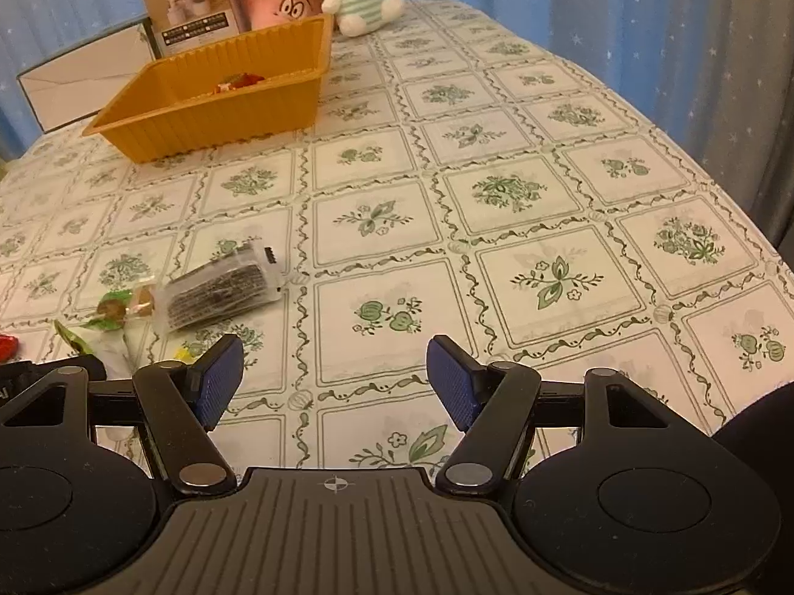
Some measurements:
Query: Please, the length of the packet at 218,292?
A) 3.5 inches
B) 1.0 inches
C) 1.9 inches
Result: A
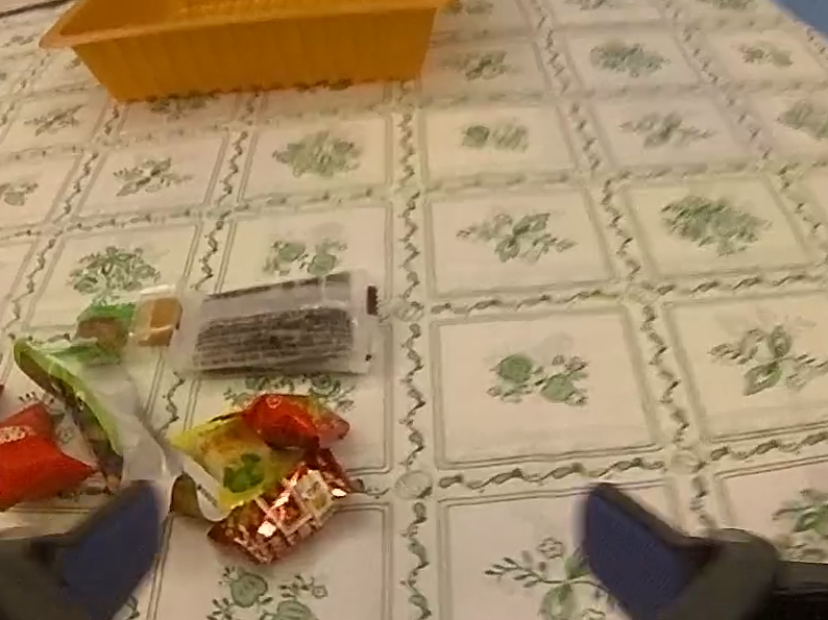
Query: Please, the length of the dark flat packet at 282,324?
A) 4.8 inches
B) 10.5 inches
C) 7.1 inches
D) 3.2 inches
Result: D
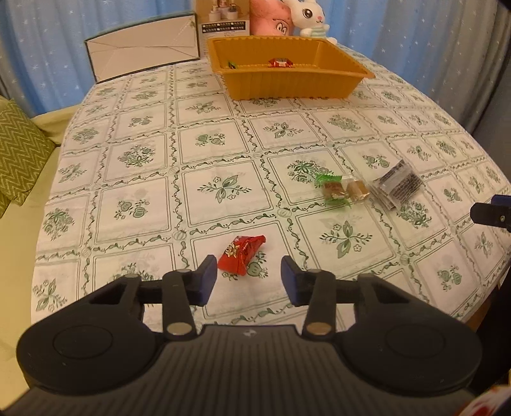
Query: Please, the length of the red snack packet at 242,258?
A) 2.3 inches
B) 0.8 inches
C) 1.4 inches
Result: C
